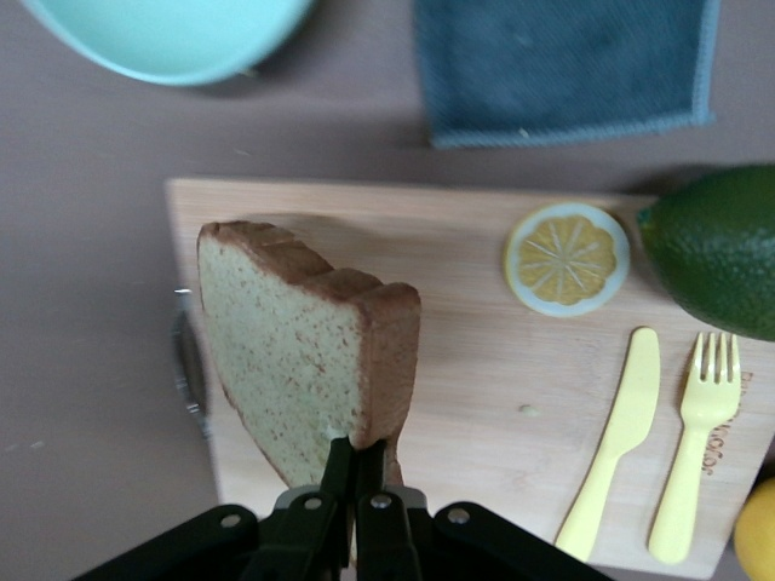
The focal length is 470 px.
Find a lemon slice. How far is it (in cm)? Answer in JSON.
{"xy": [566, 257], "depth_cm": 22.6}
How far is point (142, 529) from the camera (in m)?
0.371
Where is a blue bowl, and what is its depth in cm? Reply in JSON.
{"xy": [154, 41], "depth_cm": 19.8}
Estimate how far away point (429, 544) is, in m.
0.107
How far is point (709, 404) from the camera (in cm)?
24.0
